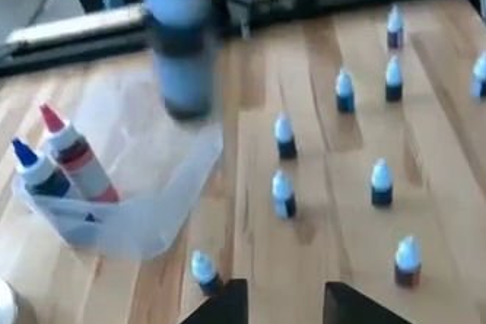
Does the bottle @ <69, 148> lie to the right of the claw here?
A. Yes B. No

B.

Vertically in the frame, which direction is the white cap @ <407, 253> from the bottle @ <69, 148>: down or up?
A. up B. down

B.

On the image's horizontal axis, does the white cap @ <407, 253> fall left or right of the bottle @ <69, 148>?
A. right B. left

A.

